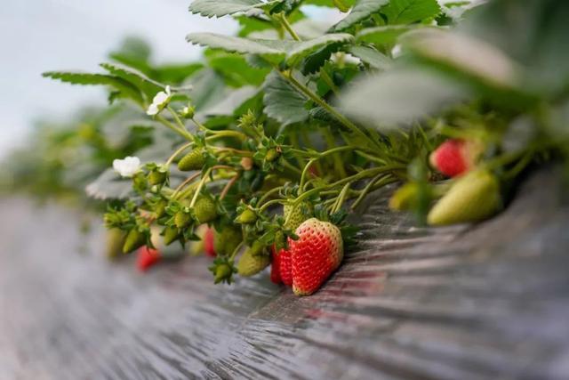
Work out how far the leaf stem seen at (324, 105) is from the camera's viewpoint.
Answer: The leaf stem seen at (324, 105) sits about 49.0 cm away.
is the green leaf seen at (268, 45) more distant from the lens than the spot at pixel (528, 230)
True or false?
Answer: true
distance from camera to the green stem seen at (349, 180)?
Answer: I'd say 50.8 cm.
